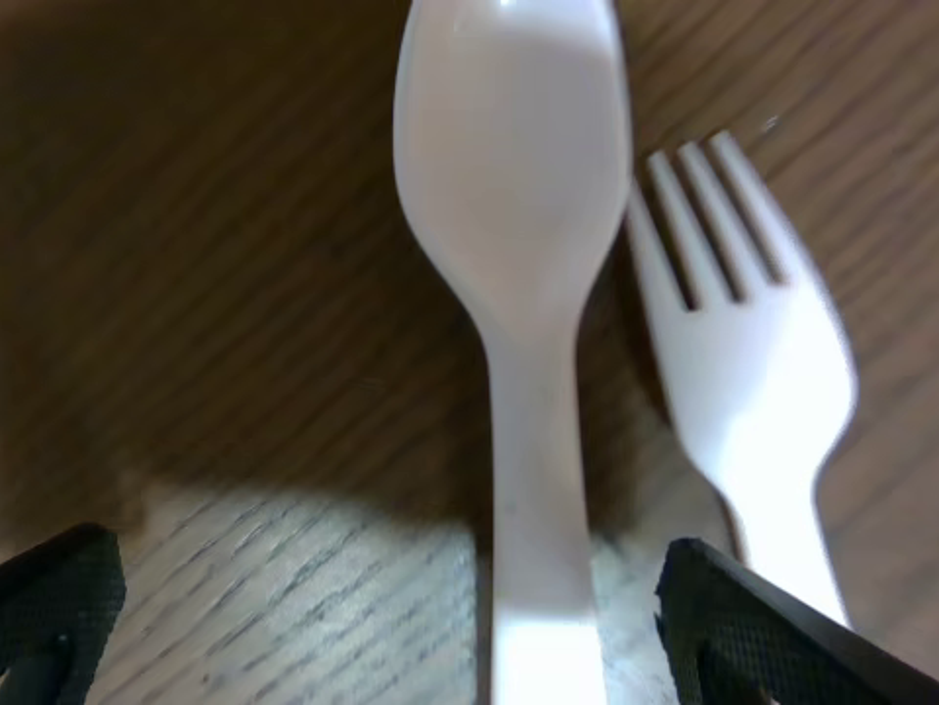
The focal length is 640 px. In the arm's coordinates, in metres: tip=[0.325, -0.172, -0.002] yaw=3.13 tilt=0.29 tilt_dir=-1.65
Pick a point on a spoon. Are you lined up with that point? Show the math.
Spoon: at (511, 81)
Spot straight below the gripper: (383, 554)
Gap right in the picture ~ 0.016 m
Gap up in the picture ~ 0.072 m
Picture right, in the arm's axes = (cos(yaw), sin(yaw)) = (cos(3.13), sin(3.13)) = (-1.000, 0.012)
Picture up, in the arm's axes = (-sin(yaw), cos(yaw)) = (-0.012, -1.000)
Move = gap right * picture right + gap up * picture up = 0.016 * (-1.000, 0.012) + 0.072 * (-0.012, -1.000) = (-0.017, -0.072) m
Target = tip + move = (0.325, -0.172) + (-0.017, -0.072) = (0.308, -0.244) m
Distance to move = sqrt((-0.017)**2 + (-0.072)**2) = 0.074 m
Lined up (within 0.02 m)? 0.074 >= 0.02, so no
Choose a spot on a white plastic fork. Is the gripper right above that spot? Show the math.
White plastic fork: at (754, 359)
Spot straight below the gripper: (383, 554)
Gap right in the picture ~ 0.055 m
Gap up in the picture ~ 0.034 m
Picture right, in the arm's axes = (cos(yaw), sin(yaw)) = (cos(3.13), sin(3.13)) = (-1.000, 0.012)
Picture up, in the arm's axes = (-sin(yaw), cos(yaw)) = (-0.012, -1.000)
Move = gap right * picture right + gap up * picture up = 0.055 * (-1.000, 0.012) + 0.034 * (-0.012, -1.000) = (-0.055, -0.033) m
Target = tip + move = (0.325, -0.172) + (-0.055, -0.033) = (0.270, -0.205) m
Distance to move = sqrt((-0.055)**2 + (-0.033)**2) = 0.064 m
Lined up (within 0.02 m)? 0.064 >= 0.02, so no
